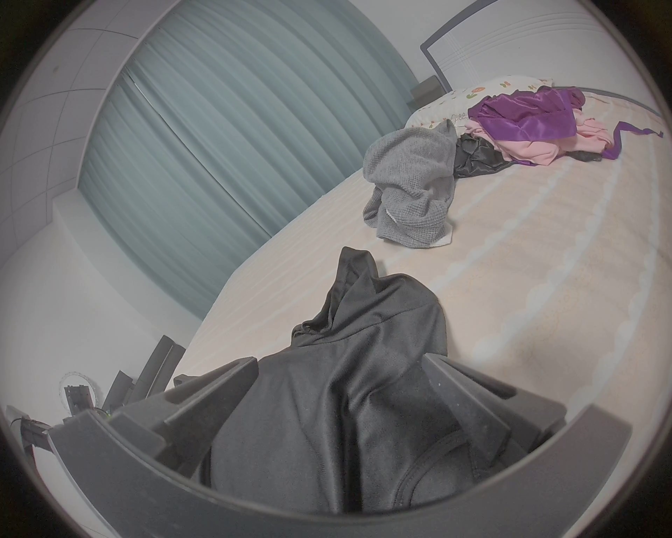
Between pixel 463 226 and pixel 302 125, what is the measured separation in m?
1.35

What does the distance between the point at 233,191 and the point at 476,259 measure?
5.204 feet

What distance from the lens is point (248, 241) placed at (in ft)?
4.95

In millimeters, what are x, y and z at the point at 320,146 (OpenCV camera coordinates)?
(-111, -882, 1148)

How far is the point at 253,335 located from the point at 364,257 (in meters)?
0.28

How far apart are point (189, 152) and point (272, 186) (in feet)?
2.53

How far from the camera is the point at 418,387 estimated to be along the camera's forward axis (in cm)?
11.0

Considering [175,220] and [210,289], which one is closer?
[175,220]

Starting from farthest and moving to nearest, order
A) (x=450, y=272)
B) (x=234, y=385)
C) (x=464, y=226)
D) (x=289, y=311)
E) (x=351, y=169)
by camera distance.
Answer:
(x=351, y=169) > (x=289, y=311) > (x=464, y=226) > (x=450, y=272) > (x=234, y=385)

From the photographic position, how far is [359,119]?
1.06 m

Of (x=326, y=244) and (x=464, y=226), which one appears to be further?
(x=326, y=244)

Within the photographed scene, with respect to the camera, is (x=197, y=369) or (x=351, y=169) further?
(x=351, y=169)

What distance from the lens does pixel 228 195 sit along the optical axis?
4.193 ft

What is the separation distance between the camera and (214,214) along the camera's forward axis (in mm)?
1343

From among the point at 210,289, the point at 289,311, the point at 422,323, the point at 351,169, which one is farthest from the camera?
the point at 210,289

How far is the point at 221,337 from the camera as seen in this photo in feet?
1.51

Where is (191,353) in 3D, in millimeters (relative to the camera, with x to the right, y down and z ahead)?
(-605, 354, 594)

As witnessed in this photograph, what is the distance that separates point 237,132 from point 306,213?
0.90 metres

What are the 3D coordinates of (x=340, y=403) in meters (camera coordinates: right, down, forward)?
(0.004, 0.111, 0.130)

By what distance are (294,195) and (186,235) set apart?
1.14 meters

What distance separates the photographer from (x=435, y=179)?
0.745 feet

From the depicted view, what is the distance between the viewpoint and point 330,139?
3.698 ft

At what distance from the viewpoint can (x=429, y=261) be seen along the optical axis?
0.631 feet
